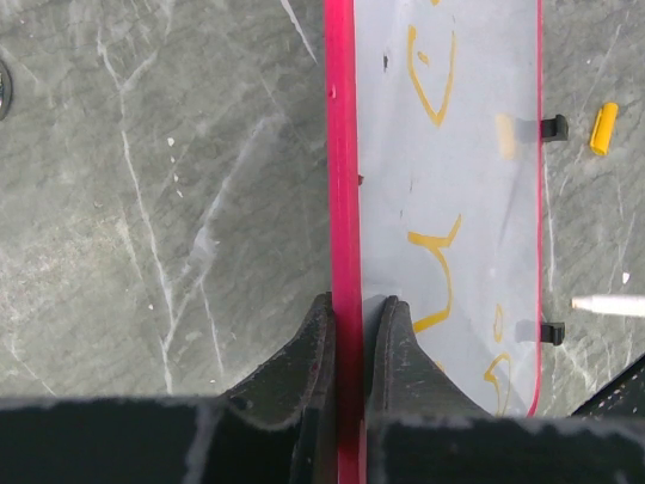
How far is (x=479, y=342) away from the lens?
0.733 ft

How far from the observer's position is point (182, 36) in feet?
1.001

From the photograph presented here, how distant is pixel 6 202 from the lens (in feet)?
0.940

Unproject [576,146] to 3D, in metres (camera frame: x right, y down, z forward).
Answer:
(0.202, -0.076, 0.388)

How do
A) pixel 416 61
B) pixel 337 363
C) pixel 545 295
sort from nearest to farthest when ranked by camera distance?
pixel 337 363 < pixel 416 61 < pixel 545 295

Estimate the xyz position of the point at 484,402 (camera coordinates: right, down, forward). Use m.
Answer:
(0.076, 0.075, 0.233)

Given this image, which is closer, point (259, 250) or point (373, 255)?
point (373, 255)

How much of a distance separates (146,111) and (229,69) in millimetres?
53

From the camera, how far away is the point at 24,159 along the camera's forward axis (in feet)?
0.943

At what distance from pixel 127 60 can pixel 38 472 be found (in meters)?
0.301

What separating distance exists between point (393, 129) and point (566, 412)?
1.165 ft

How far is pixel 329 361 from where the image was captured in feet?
0.316

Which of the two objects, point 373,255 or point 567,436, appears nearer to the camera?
point 567,436

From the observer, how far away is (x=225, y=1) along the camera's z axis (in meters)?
0.311

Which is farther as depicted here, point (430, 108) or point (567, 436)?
point (430, 108)

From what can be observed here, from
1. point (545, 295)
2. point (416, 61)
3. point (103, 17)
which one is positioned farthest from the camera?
point (545, 295)

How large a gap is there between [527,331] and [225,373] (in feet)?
0.628

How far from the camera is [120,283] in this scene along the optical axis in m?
0.303

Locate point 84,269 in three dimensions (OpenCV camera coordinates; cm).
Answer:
(-12.8, 1.5, 29.8)

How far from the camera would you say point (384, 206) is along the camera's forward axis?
140mm

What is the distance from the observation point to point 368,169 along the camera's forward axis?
132mm

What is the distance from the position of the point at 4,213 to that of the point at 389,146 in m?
0.231
